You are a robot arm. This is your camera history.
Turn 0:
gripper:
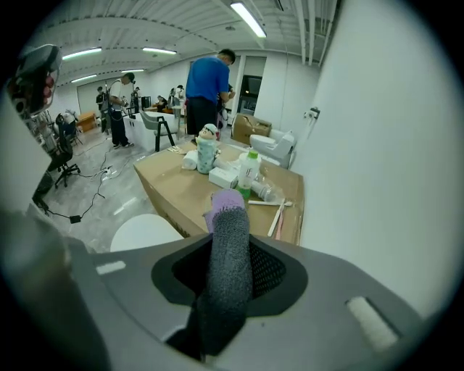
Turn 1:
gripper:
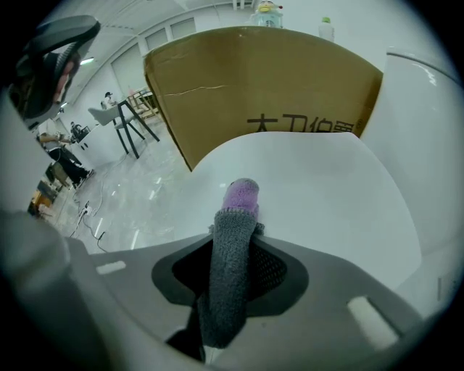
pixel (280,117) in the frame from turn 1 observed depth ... 0.24 m
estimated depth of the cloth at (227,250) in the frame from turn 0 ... 0.08 m
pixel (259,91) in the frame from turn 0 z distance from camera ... 2.86 m
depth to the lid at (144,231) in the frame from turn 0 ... 0.45 m
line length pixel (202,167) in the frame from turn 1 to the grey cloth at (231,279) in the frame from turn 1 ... 0.18 m
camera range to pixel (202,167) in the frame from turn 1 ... 0.20 m
